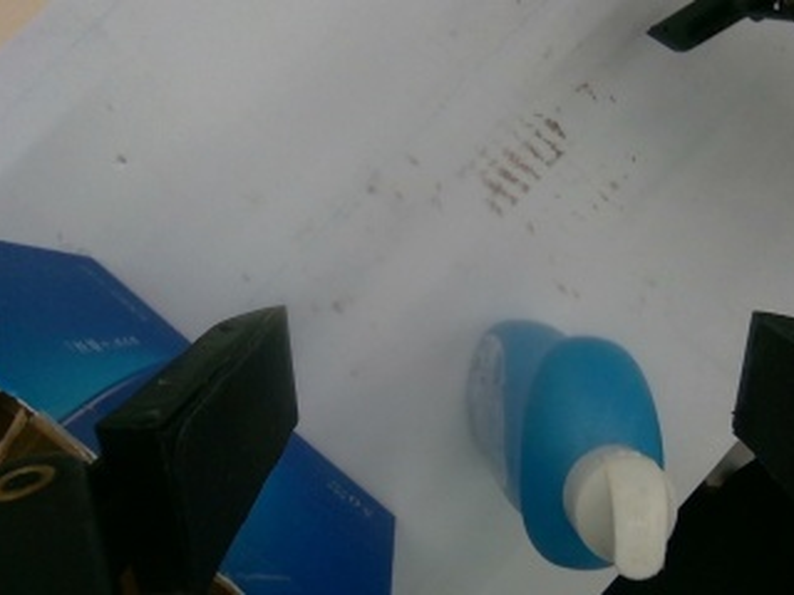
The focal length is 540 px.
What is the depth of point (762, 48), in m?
0.363
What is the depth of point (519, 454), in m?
0.194
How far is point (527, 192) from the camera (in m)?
0.348
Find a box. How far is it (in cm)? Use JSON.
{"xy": [50, 340], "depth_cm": 21.0}
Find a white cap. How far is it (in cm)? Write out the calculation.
Position in the image: (621, 509)
Opposite edges: (588, 546), (662, 472)
Size in pixels = sqrt((662 - 588)^2 + (546 - 472)^2) = 105 px
Physical size ≈ 3.1 cm
Depth = focal length * physical size / size in pixels = 540 * 3.1 / 105 = 15.9 cm
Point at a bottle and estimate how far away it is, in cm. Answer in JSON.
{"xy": [559, 400], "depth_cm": 18.7}
